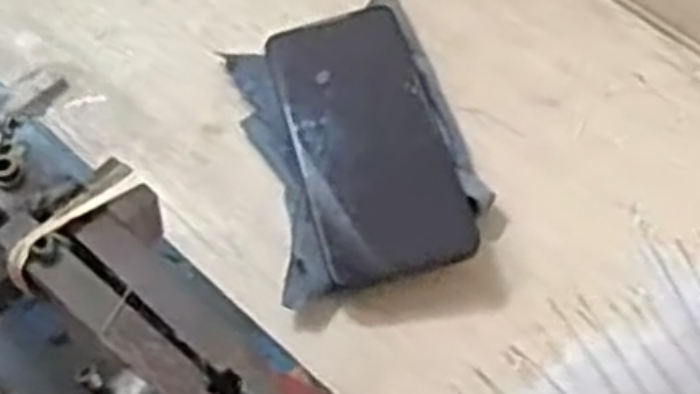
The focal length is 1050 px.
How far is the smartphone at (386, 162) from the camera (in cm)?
56.2
